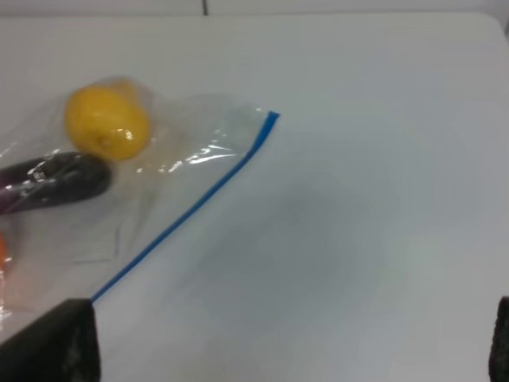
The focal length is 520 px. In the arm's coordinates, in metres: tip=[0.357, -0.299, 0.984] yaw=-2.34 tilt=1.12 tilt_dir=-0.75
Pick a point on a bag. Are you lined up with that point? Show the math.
Bag: pixel (174, 182)
Where the gripper would land if it went straight down: below the image
Gap right in the image ≈ -0.116 m
Gap up in the image ≈ 0.301 m
Image right, in the arm's axes = (cos(yaw), sin(yaw)) = (cos(-2.34), sin(-2.34)) = (-0.696, -0.718)
Image up, in the arm's axes = (-sin(yaw), cos(yaw)) = (0.718, -0.696)
Move = gap right × image right + gap up × image up = -0.116 × (-0.696, -0.718) + 0.301 × (0.718, -0.696) = (0.297, -0.126) m
Target = tip + move = (0.357, -0.299) + (0.297, -0.126) = (0.654, -0.425) m
Distance to move = √(0.297² + (-0.126)²) = 0.323 m
Lined up (within 0.02 m)? 0.323 ≥ 0.02, so no
